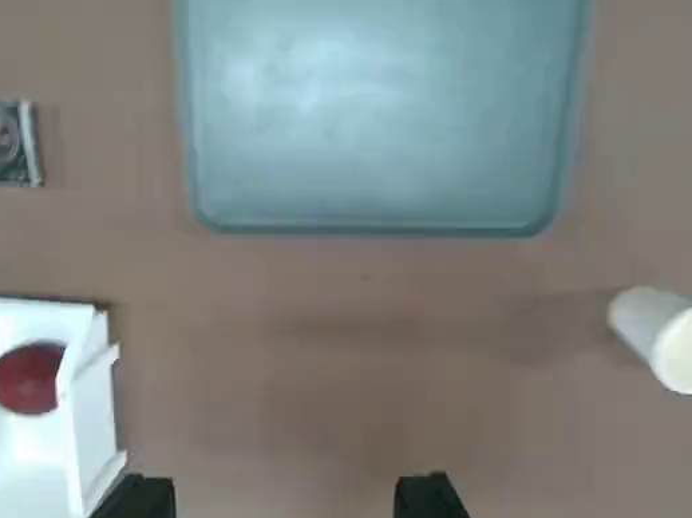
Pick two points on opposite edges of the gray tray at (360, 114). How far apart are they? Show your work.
Real span ≈ 35.8 cm
Edge pixels: (182, 115), (574, 115)
Span in the image = 574 - 182 = 392 px
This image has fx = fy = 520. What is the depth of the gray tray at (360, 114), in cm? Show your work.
Distance = focal length · real span / span in the image = 520 · 35.8 / 392 = 47.5 cm
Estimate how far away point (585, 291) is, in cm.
51.7
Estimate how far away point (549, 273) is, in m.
0.513
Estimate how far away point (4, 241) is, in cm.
52.9
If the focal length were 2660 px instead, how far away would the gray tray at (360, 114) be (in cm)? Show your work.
Distance = focal length · real span / span in the image = 2660 · 35.8 / 392 = 242.9 cm
